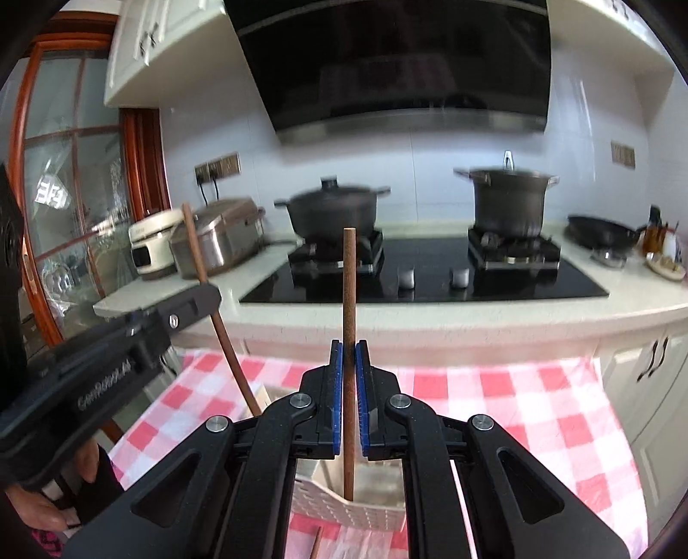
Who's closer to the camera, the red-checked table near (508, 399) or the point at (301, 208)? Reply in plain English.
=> The nearer one is the red-checked table near (508, 399).
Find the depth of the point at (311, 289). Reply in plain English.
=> Roughly 21.8 inches.
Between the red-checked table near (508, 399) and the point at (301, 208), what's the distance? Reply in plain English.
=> roughly 22.3 inches
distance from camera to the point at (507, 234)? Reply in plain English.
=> The camera is 20.3 inches from the point at (507, 234).
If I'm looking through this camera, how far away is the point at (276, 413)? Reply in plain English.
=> Estimated at 2.8 inches.
